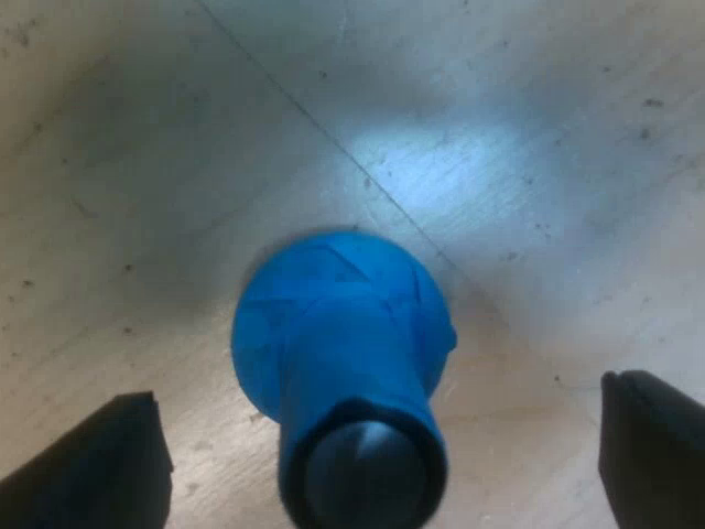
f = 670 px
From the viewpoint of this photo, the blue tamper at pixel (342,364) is 3.9 inches away.
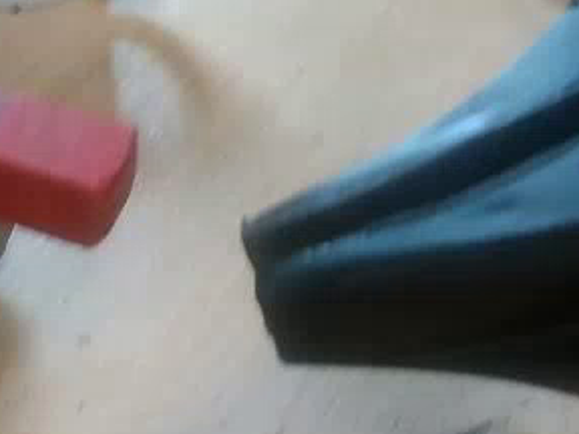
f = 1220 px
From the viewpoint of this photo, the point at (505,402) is 15.1 inches away.
